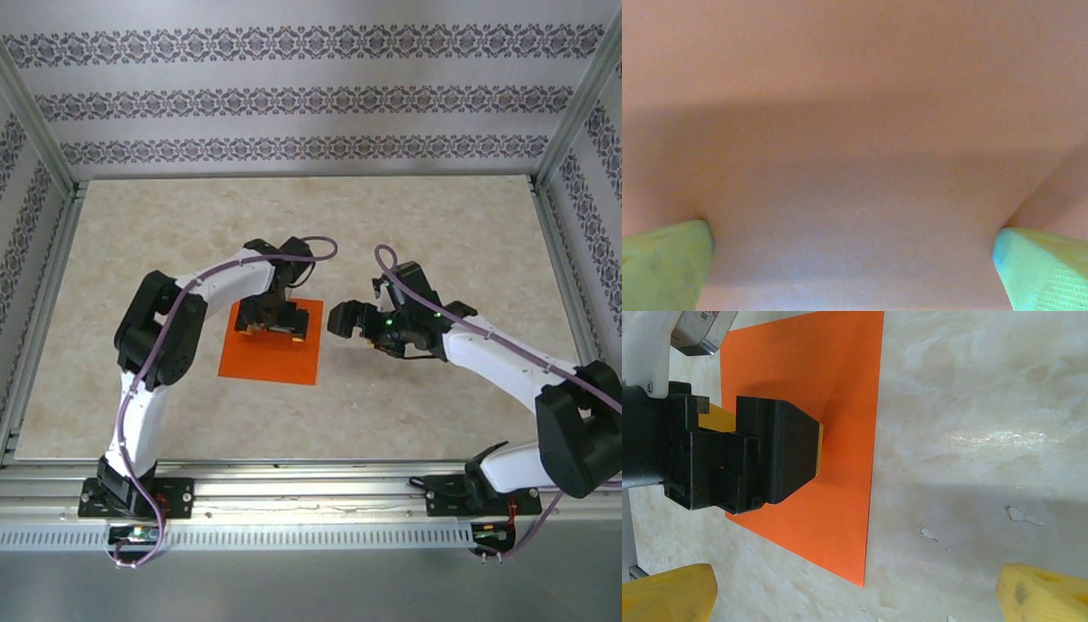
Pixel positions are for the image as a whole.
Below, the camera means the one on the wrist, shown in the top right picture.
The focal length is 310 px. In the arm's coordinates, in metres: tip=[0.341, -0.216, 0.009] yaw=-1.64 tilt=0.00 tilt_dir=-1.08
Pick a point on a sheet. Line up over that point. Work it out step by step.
Sheet: pixel (859, 89)
Spot straight below the gripper: (855, 237)
Error right in the image ≈ 0.001 m
Error up in the image ≈ 0.049 m
Image right, in the arm's axes = (cos(yaw), sin(yaw)) = (cos(-1.64), sin(-1.64)) = (-0.069, -0.998)
Image up, in the arm's axes = (-sin(yaw), cos(yaw)) = (0.998, -0.069)
Move = error right × image right + error up × image up = 0.001 × (-0.069, -0.998) + 0.049 × (0.998, -0.069) = (0.049, -0.004) m
New position = tip + move = (0.341, -0.216) + (0.049, -0.004) = (0.390, -0.220) m
Distance to move = √(0.049² + (-0.004)²) = 0.049 m
Lined up to begin with (within 0.02 m)? 0.049 ≥ 0.02, so no
